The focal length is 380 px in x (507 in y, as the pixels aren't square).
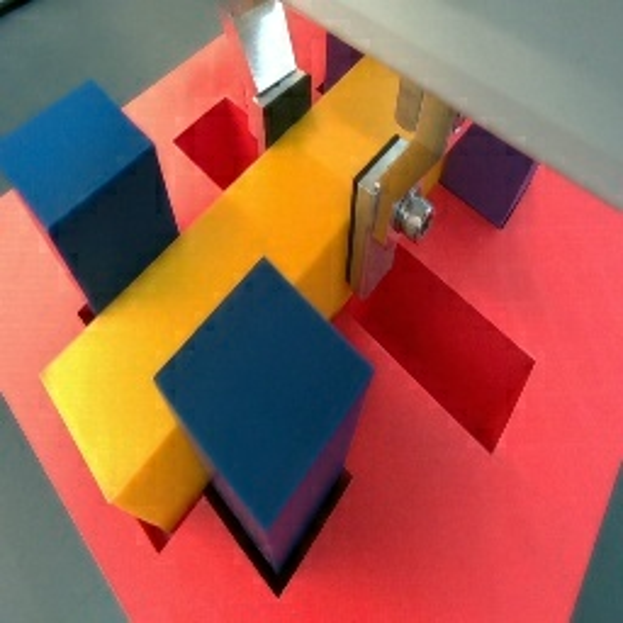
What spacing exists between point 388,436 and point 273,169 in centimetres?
8.1

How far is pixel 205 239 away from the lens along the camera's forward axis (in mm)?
125

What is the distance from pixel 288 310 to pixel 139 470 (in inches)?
2.10

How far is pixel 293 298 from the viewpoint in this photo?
7.6cm

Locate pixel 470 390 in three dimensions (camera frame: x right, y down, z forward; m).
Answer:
(0.073, 0.026, 0.167)

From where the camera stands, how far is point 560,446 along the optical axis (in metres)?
0.122

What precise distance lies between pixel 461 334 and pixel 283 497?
11.6 cm

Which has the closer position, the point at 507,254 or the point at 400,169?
the point at 400,169

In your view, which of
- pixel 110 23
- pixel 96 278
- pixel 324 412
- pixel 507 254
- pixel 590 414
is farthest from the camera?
pixel 110 23

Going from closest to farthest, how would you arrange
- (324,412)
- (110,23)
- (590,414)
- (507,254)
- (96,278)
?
(324,412)
(96,278)
(590,414)
(507,254)
(110,23)

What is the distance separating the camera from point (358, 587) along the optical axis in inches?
4.11

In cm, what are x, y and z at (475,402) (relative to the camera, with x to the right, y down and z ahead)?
(7.6, 3.1, 16.8)

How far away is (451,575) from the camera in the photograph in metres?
0.106

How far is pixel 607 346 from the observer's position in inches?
5.38

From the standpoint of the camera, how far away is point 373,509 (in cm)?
11.3

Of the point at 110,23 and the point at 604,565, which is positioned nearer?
the point at 604,565

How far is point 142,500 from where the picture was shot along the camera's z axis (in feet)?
0.339

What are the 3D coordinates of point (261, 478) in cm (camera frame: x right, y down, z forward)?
(-0.7, 2.1, 6.3)

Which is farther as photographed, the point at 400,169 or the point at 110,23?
the point at 110,23

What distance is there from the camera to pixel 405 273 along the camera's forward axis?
16.1 centimetres

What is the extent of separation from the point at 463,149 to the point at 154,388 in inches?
5.22

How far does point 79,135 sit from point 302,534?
10.1 centimetres

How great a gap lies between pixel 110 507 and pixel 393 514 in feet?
0.274
